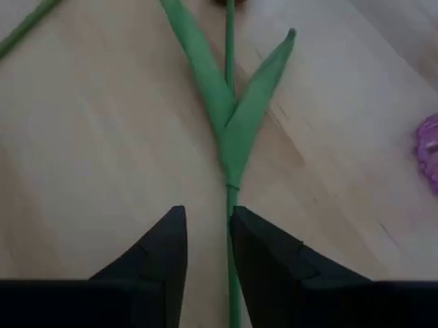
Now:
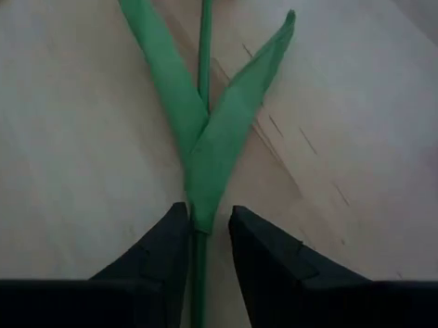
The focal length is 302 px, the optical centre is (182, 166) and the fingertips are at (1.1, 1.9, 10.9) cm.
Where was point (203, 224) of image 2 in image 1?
[234, 181]
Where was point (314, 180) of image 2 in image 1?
[313, 152]
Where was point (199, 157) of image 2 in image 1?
[230, 134]
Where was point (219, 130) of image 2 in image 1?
[244, 112]
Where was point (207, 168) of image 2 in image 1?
[236, 140]
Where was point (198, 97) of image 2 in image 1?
[226, 87]
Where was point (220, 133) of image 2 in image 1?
[244, 117]
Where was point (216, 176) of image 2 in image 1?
[243, 147]
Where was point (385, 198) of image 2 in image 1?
[365, 167]
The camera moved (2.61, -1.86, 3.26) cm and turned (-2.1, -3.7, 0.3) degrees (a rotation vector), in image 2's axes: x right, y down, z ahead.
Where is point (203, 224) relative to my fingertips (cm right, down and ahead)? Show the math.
Match in image 1: (234, 181)
Lens distortion: small
With the camera's turn undone = (234, 181) rotated by (2.1, 3.7, -0.3) degrees = (254, 170)
Parallax in y = 170 - 224 = -54 px
Pixels from centre = 170 - 166 = 4 px
Depth = (focal length * move down - pixels from centre * move ahead) / parallax = (302 * (-1.86) - 4 * 3.26) / (-54) = (-561.72 - 13.04) / (-54) = -574.76 / (-54) = 10.6 cm
Right of the camera = (x - centre x) * depth / focal length = (203 - 182) * 10.6 / 302 = 0.7 cm
Down from the camera = (y - centre y) * depth / focal length = (224 - 166) * 10.6 / 302 = 2.0 cm
Offset = (right, down, depth) - fingertips = (0.7, 2.0, 10.6) - (1.1, 1.9, 10.9) = (-0.4, 0.1, -0.3) cm
Between the fingers? yes
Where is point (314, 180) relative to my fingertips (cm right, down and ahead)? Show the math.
Match in image 1: (313, 152)
Lens distortion: small
With the camera's turn undone = (313, 152) rotated by (2.1, 3.7, -0.3) degrees = (337, 140)
Parallax in y = 140 - 180 = -40 px
Pixels from centre = 140 - 166 = -26 px
Depth = (focal length * move down - pixels from centre * move ahead) / parallax = (302 * (-1.86) - (-26) * 3.26) / (-40) = (-561.72 - (-84.76)) / (-40) = -476.96 / (-40) = 11.9 cm
Right of the camera = (x - centre x) * depth / focal length = (314 - 182) * 11.9 / 302 = 5.2 cm
Down from the camera = (y - centre y) * depth / focal length = (180 - 166) * 11.9 / 302 = 0.6 cm
Offset = (right, down, depth) - fingertips = (5.2, 0.6, 11.9) - (1.1, 1.9, 10.9) = (4.1, -1.3, 1.0) cm
Between the fingers? maybe
